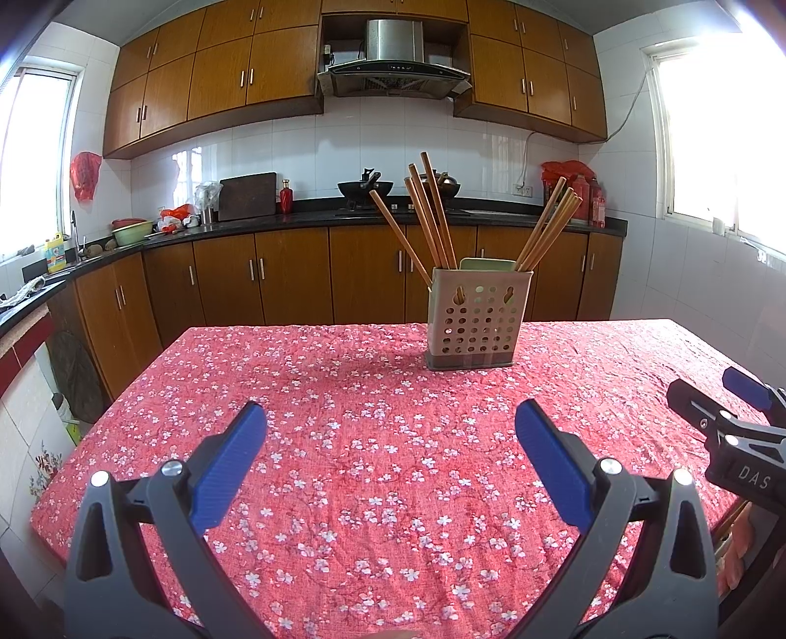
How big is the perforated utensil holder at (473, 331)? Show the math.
True span ≈ 15.6 cm
Opposite edges: (474, 368), (483, 259)
Apparent span = √((483 - 474)² + (368 - 259)²) = 109 px
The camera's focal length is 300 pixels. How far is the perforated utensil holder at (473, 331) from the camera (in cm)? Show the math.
Depth = focal length · true span / apparent span = 300 · 15.6 / 109 = 42.9 cm
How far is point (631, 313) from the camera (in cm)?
160.0
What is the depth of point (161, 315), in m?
1.43
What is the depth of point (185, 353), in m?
0.43
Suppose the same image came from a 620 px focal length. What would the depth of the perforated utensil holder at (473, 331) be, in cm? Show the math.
Depth = focal length · true span / apparent span = 620 · 15.6 / 109 = 88.7 cm
